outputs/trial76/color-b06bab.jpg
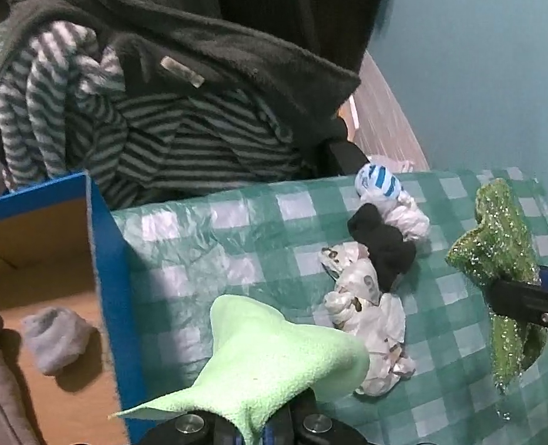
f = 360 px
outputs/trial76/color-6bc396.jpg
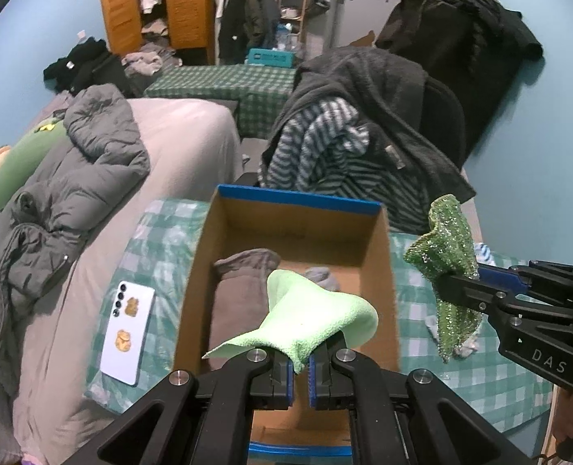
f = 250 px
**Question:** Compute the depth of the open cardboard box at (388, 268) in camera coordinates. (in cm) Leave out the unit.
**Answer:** 27.6

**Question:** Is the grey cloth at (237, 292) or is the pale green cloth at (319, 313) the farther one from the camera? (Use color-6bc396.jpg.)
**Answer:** grey cloth

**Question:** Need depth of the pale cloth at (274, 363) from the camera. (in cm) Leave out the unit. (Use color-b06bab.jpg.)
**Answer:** 10.1

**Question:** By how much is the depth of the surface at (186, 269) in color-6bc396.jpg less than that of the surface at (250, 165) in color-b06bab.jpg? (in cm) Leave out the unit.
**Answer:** 20.3

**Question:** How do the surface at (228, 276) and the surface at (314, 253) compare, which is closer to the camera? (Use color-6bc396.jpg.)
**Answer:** surface at (228, 276)

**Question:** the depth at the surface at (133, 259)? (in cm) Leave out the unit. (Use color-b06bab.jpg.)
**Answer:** 32.1

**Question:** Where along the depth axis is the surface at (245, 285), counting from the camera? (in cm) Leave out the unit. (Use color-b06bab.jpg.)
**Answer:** 32.1

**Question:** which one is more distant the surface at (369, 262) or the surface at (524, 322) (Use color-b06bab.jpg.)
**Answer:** surface at (369, 262)

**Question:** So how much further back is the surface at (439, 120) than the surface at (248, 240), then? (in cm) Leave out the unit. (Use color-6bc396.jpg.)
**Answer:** 6.5

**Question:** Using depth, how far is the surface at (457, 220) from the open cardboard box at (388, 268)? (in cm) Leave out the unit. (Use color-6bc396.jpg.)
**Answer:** 14.6

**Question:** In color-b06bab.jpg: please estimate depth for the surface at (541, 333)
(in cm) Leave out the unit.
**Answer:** 15.6

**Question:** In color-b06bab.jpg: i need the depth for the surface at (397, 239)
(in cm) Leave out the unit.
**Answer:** 32.1

